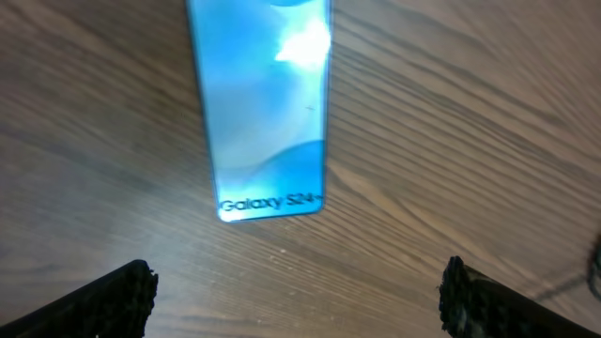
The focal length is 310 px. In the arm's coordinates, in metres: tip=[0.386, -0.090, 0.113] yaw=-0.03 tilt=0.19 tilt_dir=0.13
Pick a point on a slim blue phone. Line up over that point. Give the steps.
Slim blue phone: pixel (261, 38)
Spot straight below the gripper: (267, 149)
Offset right in the image ~ -0.001 m
Offset up in the image ~ 0.066 m
Image right, in the arm's axes = (cos(yaw), sin(yaw)) = (cos(-0.03), sin(-0.03)) = (1.000, -0.030)
Image up, in the arm's axes = (-sin(yaw), cos(yaw)) = (0.030, 1.000)
Move = offset right * image right + offset up * image up = -0.001 * (1.000, -0.030) + 0.066 * (0.030, 1.000) = (0.001, 0.066) m
Target = tip + move = (0.386, -0.090) + (0.001, 0.066) = (0.387, -0.024) m
Length of the move = sqrt(0.001**2 + 0.066**2) = 0.066 m
Lined up to begin with (within 0.02 m)? 0.066 >= 0.02, so no
